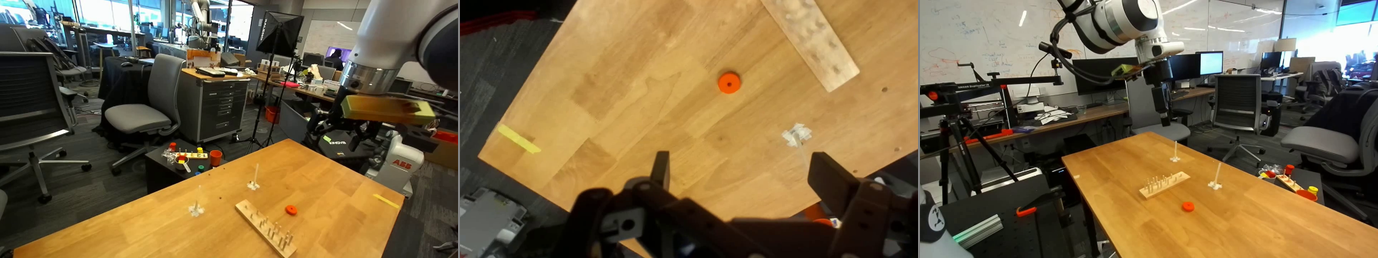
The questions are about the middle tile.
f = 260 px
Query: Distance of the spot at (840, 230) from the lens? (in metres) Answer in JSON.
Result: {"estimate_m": 0.081}
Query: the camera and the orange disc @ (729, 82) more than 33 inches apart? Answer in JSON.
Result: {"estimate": false}
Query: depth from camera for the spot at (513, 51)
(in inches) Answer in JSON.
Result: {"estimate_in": 47.4}
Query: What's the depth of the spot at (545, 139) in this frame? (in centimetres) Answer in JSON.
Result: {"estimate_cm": 54.1}
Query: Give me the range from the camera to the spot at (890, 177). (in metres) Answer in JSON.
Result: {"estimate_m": 0.827}
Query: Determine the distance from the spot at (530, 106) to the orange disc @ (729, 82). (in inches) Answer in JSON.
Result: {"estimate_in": 14.9}
